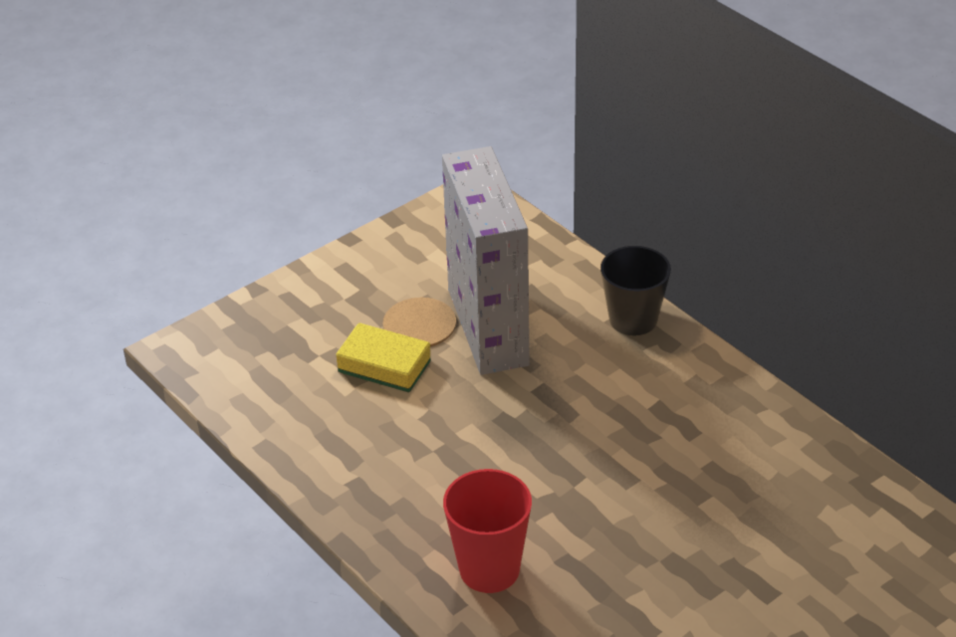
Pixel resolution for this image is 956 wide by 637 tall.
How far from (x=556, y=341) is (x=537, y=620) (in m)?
0.410

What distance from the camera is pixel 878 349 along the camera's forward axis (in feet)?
7.052

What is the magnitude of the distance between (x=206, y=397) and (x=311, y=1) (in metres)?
2.087

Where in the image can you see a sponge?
(383, 357)

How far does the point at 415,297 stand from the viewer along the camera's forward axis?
2.146 metres

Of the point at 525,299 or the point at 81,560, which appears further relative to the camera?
the point at 81,560

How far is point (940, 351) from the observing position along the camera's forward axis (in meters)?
2.064

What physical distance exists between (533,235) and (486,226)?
0.313 meters

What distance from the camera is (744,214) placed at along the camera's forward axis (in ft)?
7.343

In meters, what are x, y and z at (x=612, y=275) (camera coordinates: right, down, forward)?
(0.157, -0.050, 2.090)

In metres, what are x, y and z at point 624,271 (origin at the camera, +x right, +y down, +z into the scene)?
(0.172, -0.055, 2.098)

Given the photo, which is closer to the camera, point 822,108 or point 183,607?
point 822,108

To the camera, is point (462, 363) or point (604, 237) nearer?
point (462, 363)

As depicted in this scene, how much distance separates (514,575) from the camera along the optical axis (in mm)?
1801

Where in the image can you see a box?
(487, 259)

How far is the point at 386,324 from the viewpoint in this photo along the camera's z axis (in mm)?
2104

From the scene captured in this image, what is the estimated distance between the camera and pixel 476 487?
1.798 metres

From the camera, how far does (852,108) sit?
78.68 inches

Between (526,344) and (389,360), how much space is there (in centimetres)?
15.5
